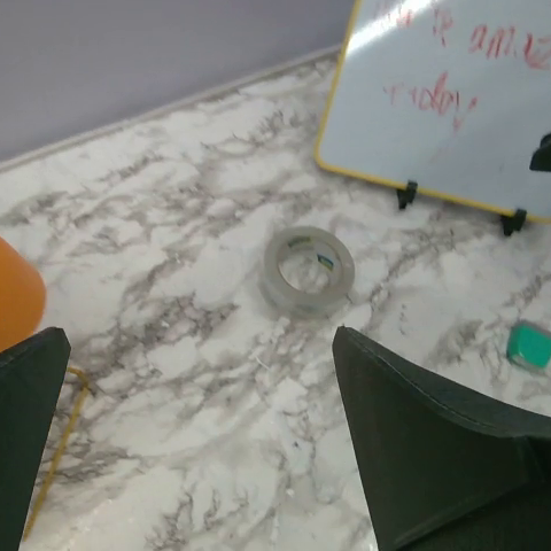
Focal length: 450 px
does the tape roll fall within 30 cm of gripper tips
no
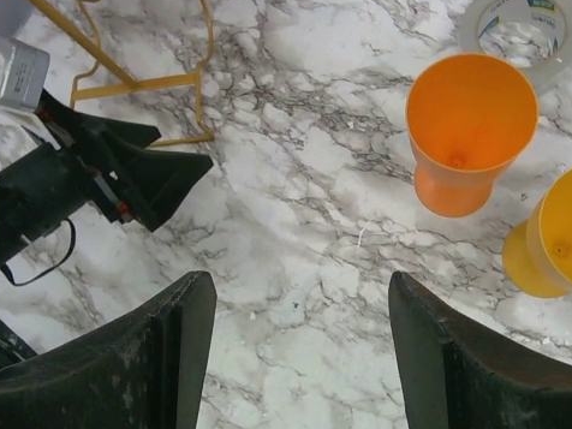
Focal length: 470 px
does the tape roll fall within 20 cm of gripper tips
no
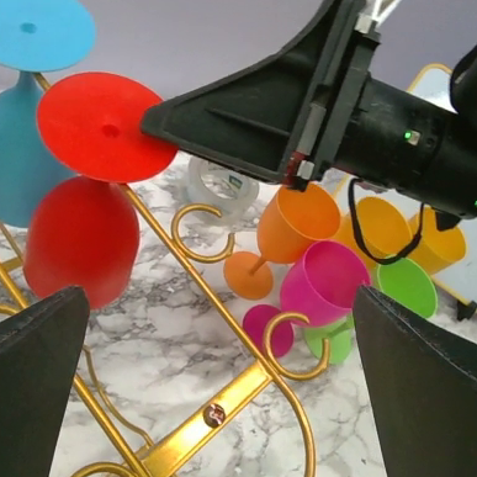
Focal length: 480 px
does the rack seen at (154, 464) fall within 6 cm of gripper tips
no
